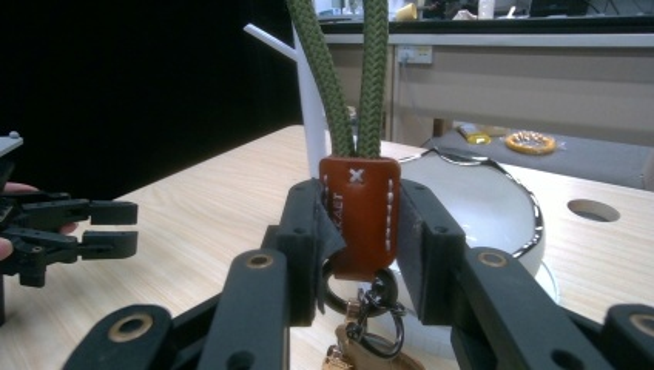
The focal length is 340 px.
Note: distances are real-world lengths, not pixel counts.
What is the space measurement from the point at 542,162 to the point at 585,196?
1.81 m

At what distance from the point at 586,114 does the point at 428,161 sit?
58.42 inches

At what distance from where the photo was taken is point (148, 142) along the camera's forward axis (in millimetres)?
907

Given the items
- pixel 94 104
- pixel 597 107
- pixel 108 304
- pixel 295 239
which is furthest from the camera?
pixel 597 107

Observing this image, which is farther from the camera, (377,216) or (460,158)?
(460,158)

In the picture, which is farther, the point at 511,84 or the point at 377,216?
the point at 511,84

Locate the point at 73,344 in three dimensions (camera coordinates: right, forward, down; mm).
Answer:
(-205, 270, 130)

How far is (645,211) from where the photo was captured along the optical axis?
0.38 metres

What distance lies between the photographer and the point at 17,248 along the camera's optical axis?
9.40 inches

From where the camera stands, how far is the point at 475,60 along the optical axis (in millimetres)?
1482

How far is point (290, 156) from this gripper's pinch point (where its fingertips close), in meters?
0.48

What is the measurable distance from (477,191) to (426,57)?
149.2cm

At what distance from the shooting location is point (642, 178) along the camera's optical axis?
172.6 cm

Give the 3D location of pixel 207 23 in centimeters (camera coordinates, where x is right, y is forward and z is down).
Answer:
(-35.5, 99.4, -48.0)

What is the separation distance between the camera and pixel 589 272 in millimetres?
304

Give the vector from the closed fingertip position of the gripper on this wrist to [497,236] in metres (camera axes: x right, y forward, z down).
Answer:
(0.124, 0.148, 0.034)

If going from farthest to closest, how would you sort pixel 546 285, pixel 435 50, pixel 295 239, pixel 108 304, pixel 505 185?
pixel 435 50, pixel 108 304, pixel 546 285, pixel 505 185, pixel 295 239

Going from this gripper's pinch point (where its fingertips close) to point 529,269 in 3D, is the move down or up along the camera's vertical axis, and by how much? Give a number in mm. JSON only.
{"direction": "down", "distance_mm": 47}

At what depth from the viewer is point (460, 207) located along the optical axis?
0.960 ft

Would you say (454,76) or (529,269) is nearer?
(529,269)

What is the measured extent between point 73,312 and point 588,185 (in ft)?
1.97

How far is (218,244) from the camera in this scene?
377mm

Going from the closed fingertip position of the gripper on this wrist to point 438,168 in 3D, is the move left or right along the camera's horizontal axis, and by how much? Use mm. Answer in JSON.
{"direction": "right", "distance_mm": 86}

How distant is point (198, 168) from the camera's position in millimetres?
559

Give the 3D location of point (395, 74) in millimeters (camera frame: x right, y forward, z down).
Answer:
(355, 1719, -565)

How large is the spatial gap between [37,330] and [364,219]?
34.3 cm

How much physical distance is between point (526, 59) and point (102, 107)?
1518 millimetres
